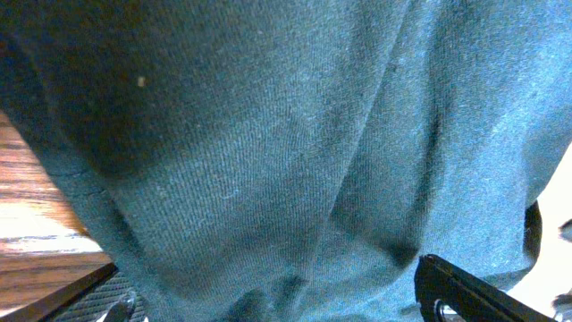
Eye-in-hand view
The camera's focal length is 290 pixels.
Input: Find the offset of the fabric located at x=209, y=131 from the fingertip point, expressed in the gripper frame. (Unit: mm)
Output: left by 18 / up by 47 / back by 3
